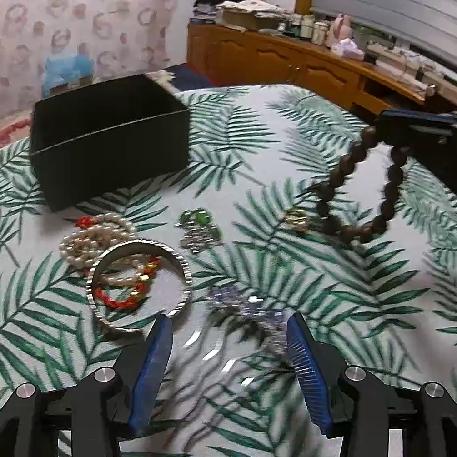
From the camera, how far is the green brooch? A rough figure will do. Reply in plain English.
Around 20 centimeters.
